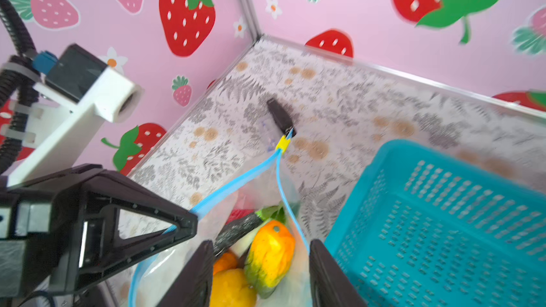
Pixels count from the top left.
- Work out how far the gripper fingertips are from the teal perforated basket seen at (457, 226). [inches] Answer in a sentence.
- The separation between the fingertips and the teal perforated basket seen at (457, 226) measures 15.7 in.
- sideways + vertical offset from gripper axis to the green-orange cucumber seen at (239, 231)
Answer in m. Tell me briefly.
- Go 0.031 m to the left and 0.194 m down.
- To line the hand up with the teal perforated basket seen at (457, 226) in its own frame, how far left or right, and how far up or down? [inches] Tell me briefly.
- Move 12.1 in to the right and 7.5 in down.
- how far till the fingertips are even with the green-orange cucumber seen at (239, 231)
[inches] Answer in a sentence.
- The forward offset of the green-orange cucumber seen at (239, 231) from the gripper's fingertips along the gripper's axis is 6.8 in.
